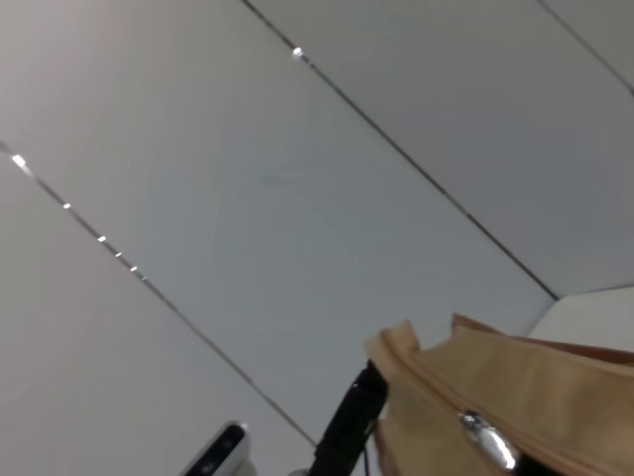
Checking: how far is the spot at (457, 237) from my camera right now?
88.7 centimeters or so.

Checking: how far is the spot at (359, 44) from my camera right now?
80.0 centimeters or so.

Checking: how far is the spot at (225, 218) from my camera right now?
84.3 centimeters or so.

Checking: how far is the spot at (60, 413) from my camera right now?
77.5 centimeters or so.

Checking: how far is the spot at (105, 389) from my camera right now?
78.6 centimeters or so.

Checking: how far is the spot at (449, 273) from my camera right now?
87.6 centimeters or so.

